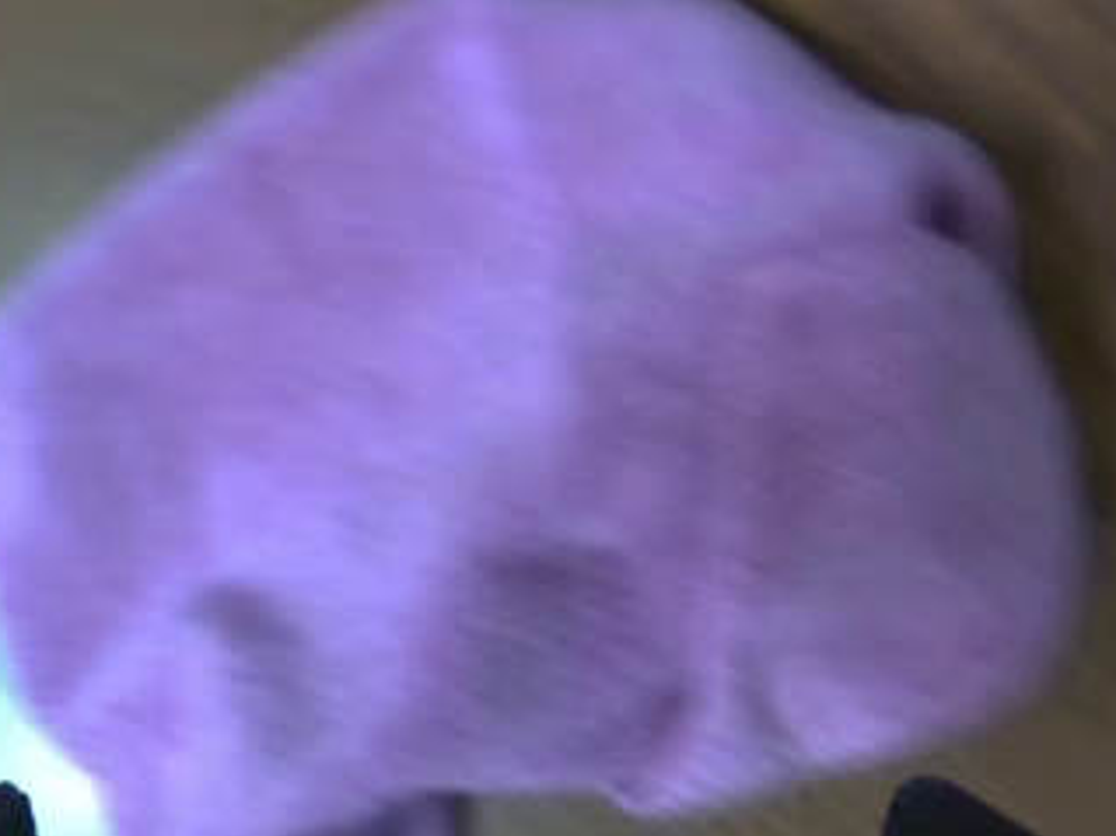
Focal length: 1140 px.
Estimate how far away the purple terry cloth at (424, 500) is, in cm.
24.7
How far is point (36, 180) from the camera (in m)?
0.27
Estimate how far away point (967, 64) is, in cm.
23.1
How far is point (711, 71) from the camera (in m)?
0.21
